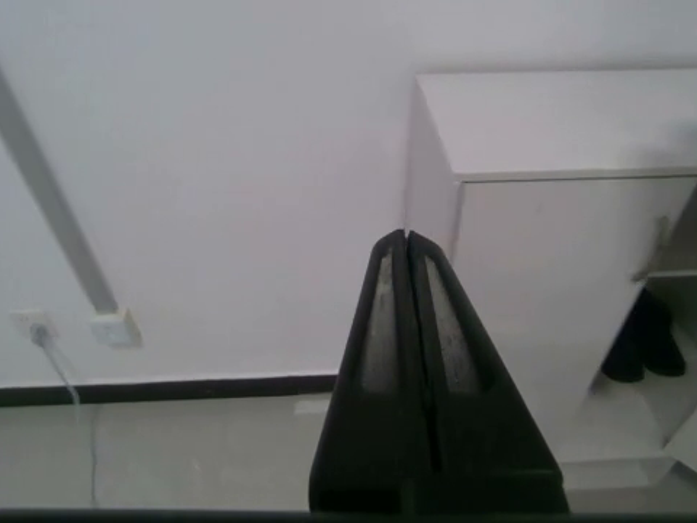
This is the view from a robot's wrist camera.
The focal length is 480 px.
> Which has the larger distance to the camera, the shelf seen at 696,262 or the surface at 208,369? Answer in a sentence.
Depth comparison of the shelf seen at 696,262 and the surface at 208,369: the farther is the surface at 208,369.
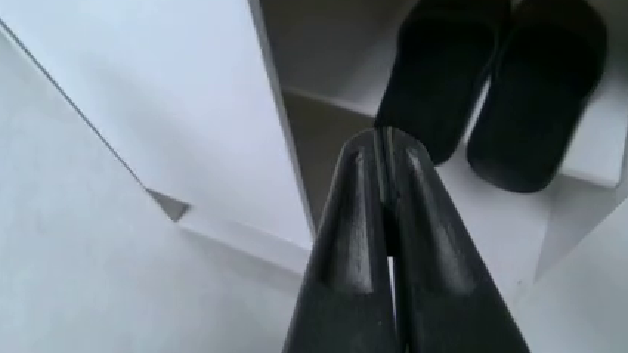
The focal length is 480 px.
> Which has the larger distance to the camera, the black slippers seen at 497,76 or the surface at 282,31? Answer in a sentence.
Depth comparison of the black slippers seen at 497,76 and the surface at 282,31: the farther is the surface at 282,31.
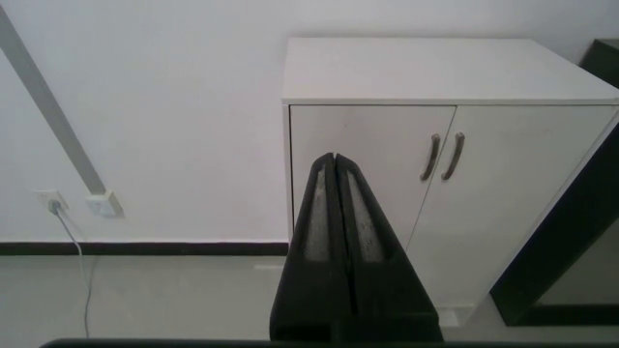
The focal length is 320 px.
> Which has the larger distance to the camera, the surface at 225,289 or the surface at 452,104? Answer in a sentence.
Depth comparison of the surface at 225,289 and the surface at 452,104: the farther is the surface at 225,289.
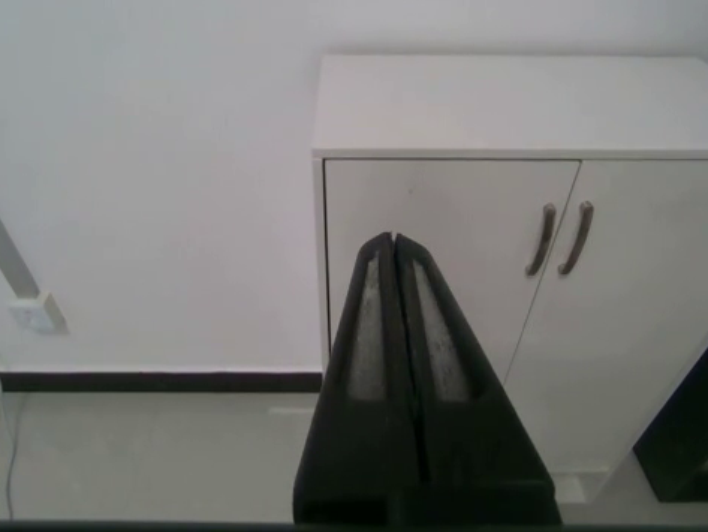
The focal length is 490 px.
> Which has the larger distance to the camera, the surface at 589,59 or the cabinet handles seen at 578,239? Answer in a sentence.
Depth comparison of the surface at 589,59 and the cabinet handles seen at 578,239: the farther is the surface at 589,59.
